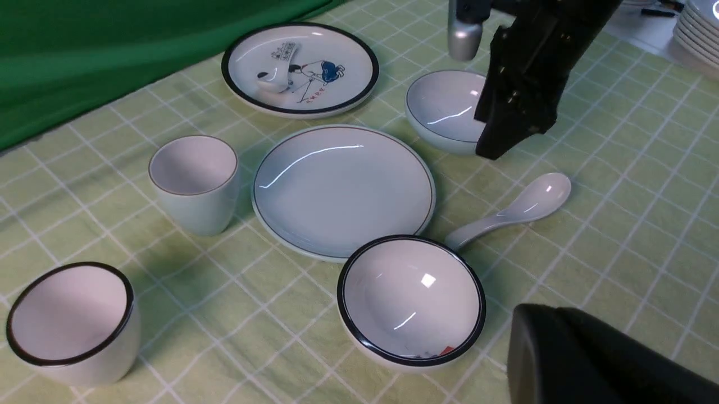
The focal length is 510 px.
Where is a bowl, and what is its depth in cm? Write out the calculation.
Position in the image: (410, 292)
Edges: (338, 303), (485, 303)
Apparent span = 485 - 338 = 147 px
Real span ≈ 11.1 cm
Distance from the camera = focal length · real span / apparent span = 510 · 11.1 / 147 = 38.5 cm
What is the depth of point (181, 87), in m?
0.605
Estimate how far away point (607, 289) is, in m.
0.464
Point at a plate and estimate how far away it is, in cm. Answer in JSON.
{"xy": [343, 186], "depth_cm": 51.6}
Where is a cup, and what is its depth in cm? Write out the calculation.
Position in the image: (193, 169)
Edges: (194, 135), (194, 233)
Apparent span = 233 - 135 = 98 px
Real span ≈ 8.7 cm
Distance from the camera = focal length · real span / apparent span = 510 · 8.7 / 98 = 45.3 cm
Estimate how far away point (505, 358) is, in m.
0.412
